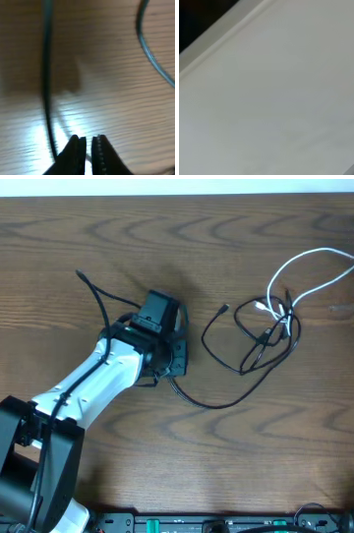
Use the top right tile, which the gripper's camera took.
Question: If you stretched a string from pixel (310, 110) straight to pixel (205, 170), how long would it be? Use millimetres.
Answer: Approx. 259 mm

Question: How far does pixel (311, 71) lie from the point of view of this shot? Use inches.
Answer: Approx. 19.1 in

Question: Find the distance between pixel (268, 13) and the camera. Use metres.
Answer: Approx. 0.459 m

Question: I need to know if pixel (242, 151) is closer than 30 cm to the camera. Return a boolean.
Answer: False

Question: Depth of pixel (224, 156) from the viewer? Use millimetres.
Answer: Approx. 626 mm

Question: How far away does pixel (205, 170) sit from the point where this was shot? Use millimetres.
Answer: Approx. 662 mm

